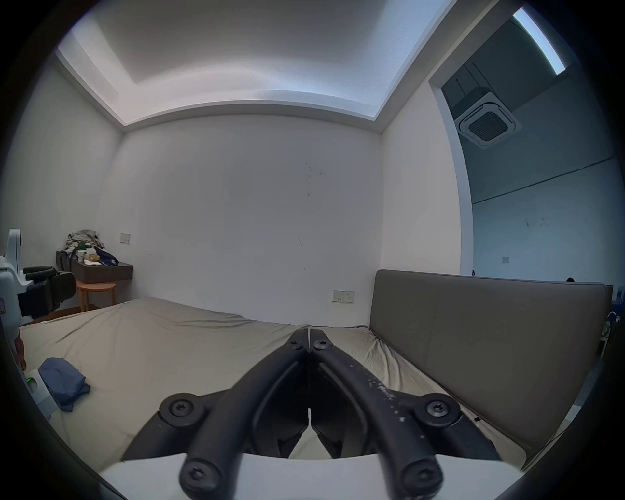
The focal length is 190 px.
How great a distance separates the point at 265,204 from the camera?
1.41 m

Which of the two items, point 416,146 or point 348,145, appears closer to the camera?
point 416,146

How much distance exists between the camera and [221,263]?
134.8cm

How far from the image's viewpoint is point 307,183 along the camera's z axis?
4.792ft

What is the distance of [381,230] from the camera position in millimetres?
1506

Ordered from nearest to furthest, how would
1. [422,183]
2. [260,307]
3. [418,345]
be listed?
[418,345], [422,183], [260,307]

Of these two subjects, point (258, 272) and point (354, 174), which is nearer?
point (258, 272)

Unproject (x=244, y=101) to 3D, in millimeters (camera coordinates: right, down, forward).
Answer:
(-646, -1411, 1291)

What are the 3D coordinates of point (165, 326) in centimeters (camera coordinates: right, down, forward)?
(-89.4, 46.3, 82.8)

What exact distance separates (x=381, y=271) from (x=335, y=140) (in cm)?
124.2

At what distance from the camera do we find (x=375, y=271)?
148.0 centimetres

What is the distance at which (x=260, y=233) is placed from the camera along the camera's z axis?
139.7 centimetres

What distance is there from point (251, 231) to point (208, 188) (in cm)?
56.6

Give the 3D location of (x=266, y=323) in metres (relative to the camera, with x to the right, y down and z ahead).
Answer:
(-0.357, 0.554, 1.317)

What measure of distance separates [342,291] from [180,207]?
5.176 feet

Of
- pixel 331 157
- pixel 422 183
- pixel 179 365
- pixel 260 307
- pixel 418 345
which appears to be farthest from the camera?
pixel 331 157

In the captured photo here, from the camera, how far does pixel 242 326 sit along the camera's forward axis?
116.5cm

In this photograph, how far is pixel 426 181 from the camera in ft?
3.08

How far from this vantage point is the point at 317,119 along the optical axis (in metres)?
1.51

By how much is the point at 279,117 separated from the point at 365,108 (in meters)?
0.87

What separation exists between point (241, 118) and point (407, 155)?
155.1 cm

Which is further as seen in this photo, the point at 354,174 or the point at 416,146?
the point at 354,174

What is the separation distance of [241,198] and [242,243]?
0.37 meters
